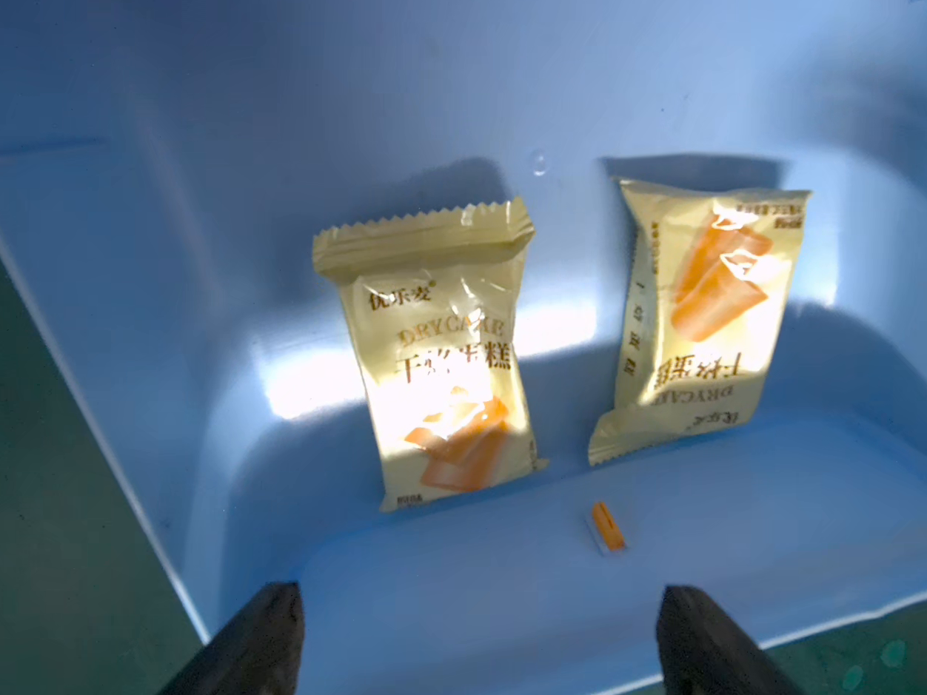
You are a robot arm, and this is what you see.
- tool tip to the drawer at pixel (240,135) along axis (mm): 91
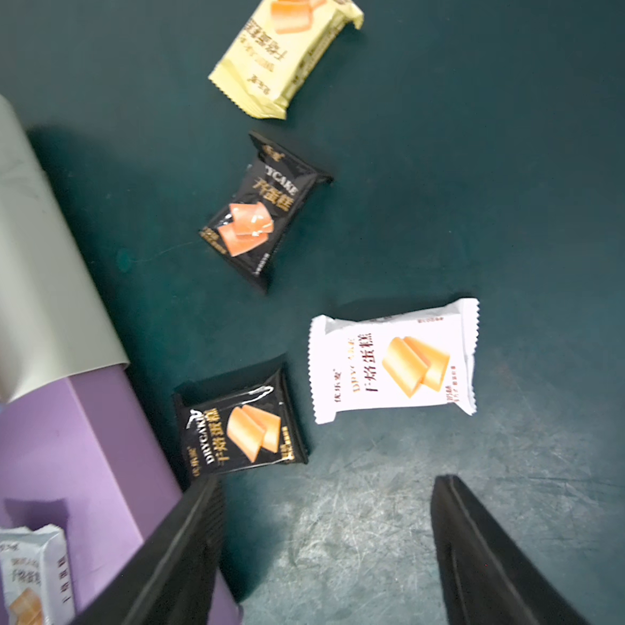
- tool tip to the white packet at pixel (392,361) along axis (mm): 96
